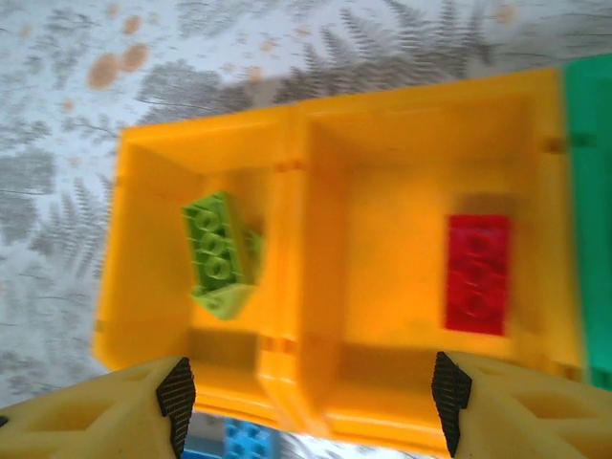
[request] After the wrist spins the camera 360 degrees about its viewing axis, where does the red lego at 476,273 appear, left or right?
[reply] right
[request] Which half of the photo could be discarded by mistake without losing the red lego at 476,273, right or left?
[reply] left
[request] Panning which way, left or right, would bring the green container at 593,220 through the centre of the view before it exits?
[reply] right
